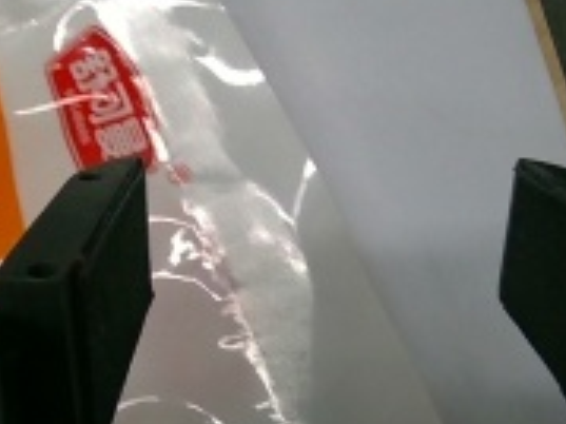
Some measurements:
What is the depth value of the surface at [67, 71]?
173mm

What's the distance to the surface at [431, 45] from the camera position?
175mm

Find the depth of the surface at [181, 280].
145mm

How far does the surface at [479, 112] lie from the point of view of this shot?
162mm

Could you estimate how far the surface at [548, 308] is from the camera?
89mm

I'm checking: the surface at [371, 308] further than 80mm from the camera?
yes

